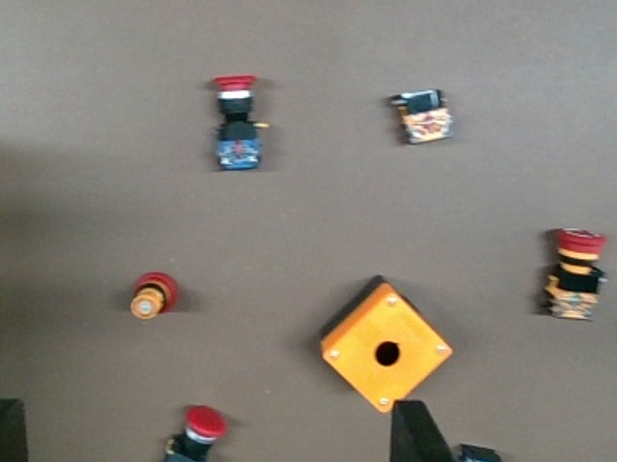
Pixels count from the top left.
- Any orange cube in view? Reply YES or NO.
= YES
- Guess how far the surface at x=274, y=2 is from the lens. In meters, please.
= 0.519
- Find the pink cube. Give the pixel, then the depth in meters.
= no pink cube in view
